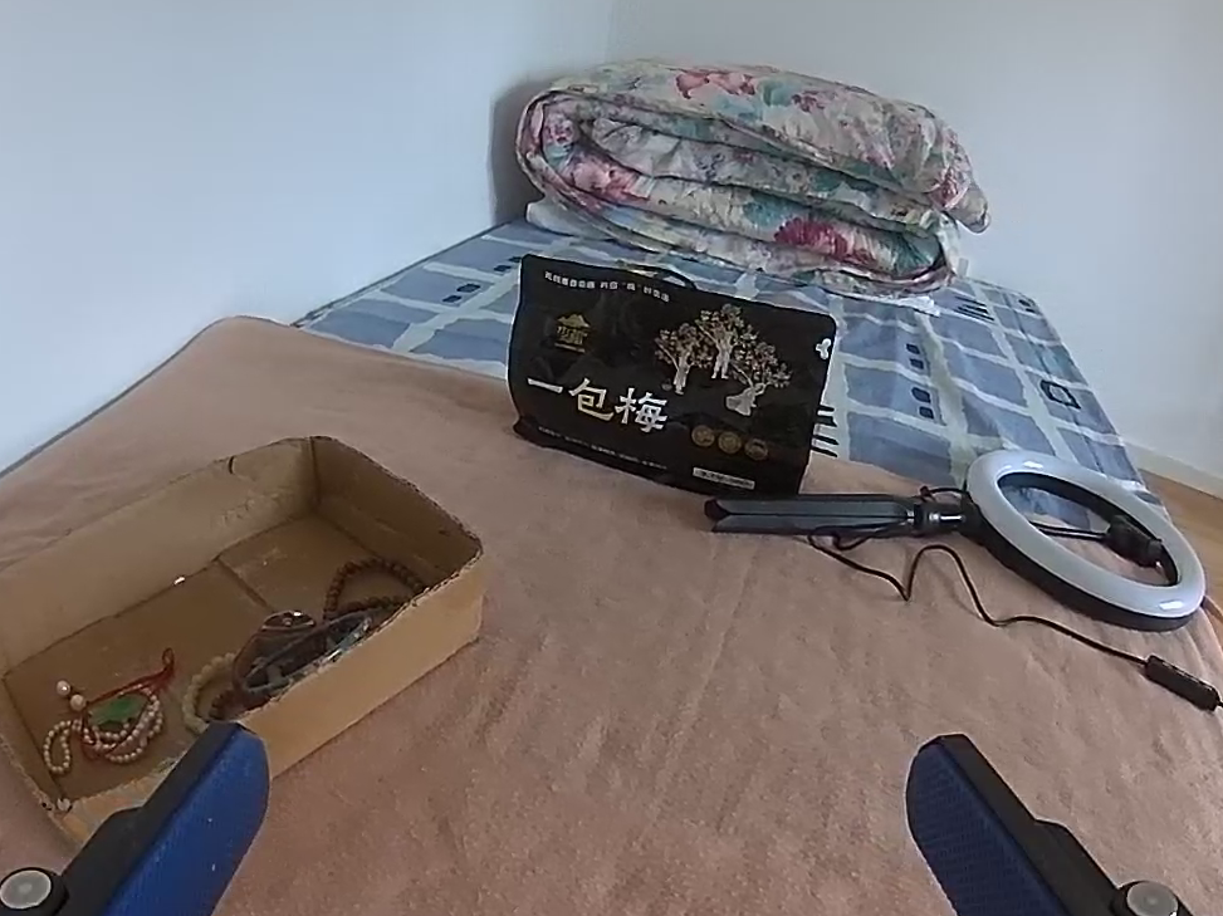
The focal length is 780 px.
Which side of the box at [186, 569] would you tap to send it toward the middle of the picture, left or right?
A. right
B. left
B
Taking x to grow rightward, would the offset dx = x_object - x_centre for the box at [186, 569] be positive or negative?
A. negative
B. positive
A
